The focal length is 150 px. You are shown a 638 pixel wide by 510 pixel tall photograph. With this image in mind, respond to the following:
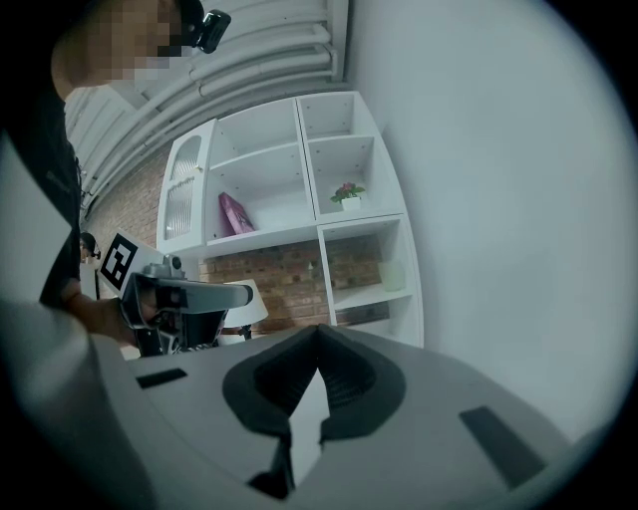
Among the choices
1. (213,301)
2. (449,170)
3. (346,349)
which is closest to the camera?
(346,349)

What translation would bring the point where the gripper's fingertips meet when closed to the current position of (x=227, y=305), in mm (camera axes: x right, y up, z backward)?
(-85, 2, -26)

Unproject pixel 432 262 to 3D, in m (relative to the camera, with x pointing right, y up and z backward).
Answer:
(0.458, -0.032, -0.532)

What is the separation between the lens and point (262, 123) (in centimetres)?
58.7

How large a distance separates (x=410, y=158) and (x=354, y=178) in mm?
275

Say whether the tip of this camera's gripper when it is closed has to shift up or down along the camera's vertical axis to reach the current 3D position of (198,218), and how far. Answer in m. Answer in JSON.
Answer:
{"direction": "up", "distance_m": 0.181}

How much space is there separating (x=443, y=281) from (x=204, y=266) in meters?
1.180

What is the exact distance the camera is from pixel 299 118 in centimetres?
48.4

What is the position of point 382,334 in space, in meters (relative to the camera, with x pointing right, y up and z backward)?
(0.290, -0.370, -0.623)

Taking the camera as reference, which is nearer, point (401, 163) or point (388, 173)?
point (388, 173)

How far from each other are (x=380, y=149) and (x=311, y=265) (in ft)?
1.910

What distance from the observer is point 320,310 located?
0.730 m

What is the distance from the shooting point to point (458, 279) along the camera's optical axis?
1.299 ft

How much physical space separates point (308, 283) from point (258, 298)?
25.4 centimetres

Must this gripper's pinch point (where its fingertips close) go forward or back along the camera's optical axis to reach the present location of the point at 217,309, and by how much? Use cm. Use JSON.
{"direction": "forward", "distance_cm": 2.4}

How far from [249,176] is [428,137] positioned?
735 millimetres

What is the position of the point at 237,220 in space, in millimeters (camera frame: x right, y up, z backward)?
(-323, 134, -541)

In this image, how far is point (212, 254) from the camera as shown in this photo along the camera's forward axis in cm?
62.8

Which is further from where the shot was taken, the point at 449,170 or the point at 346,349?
the point at 449,170

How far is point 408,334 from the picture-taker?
464mm

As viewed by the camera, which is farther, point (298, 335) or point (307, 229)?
point (307, 229)

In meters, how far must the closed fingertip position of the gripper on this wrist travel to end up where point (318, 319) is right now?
0.677

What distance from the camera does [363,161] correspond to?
61.2 centimetres

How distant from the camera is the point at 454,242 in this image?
0.400 metres

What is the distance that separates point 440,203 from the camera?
43.3 centimetres

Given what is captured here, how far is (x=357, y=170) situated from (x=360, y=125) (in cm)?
21.9

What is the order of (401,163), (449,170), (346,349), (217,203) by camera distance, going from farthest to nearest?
(401,163) → (217,203) → (449,170) → (346,349)
